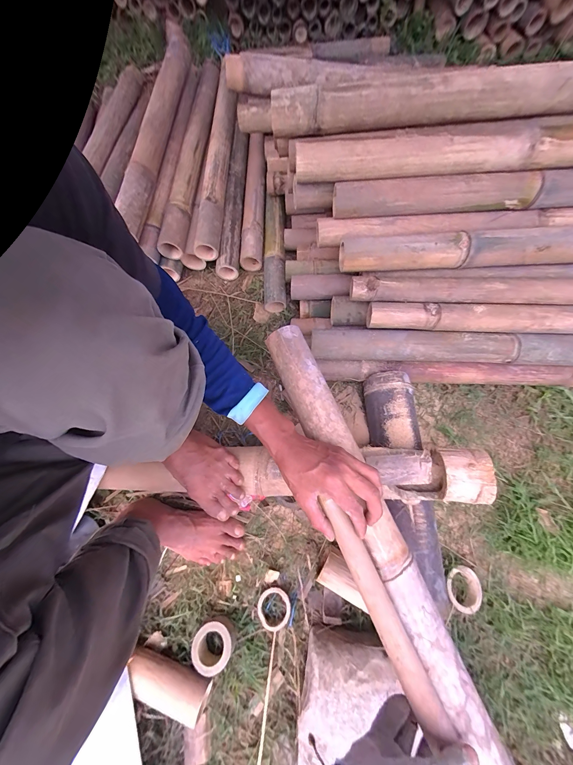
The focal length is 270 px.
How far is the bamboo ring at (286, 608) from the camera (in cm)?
51.2
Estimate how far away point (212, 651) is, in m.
0.46
